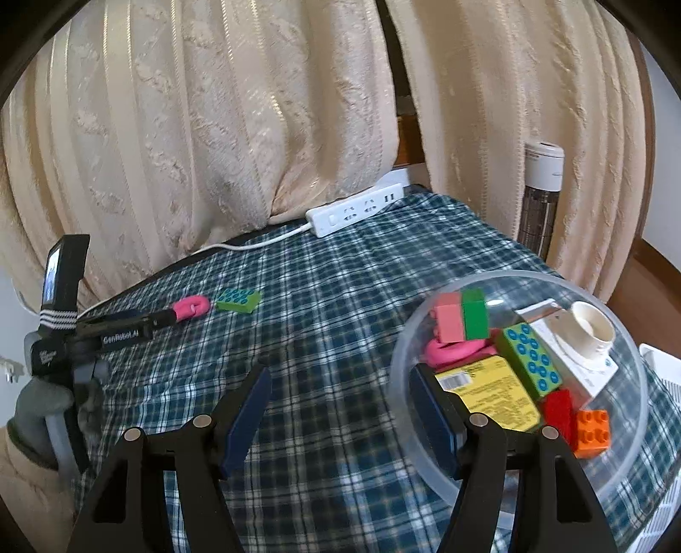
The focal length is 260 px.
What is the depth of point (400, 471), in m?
0.146
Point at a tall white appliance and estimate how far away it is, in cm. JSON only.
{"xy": [541, 200], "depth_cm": 43.1}
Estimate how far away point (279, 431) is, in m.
0.189
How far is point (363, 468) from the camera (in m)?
0.154
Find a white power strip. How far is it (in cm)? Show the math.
Pixel: (356, 211)
Endpoints: (352, 195), (361, 220)
Apparent span = √((361 − 352)² + (220 − 195)²) = 27 px
Actual span ≈ 4.6 cm
Depth = focal length × actual span / apparent span = 260 × 4.6 / 27 = 44.3 cm
